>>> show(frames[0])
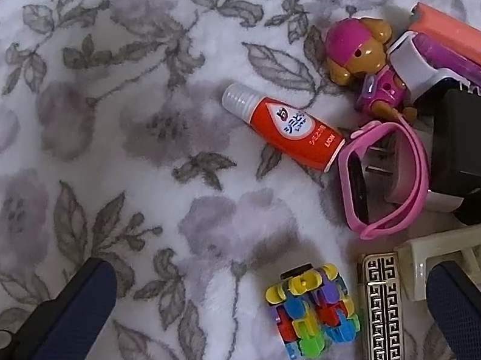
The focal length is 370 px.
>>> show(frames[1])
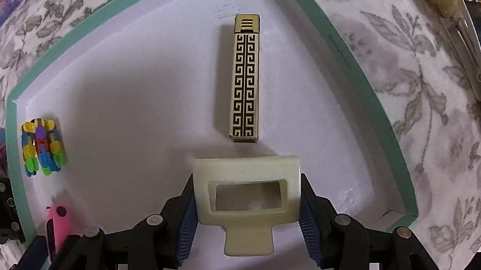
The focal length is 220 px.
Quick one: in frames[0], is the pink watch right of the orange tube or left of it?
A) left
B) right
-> B
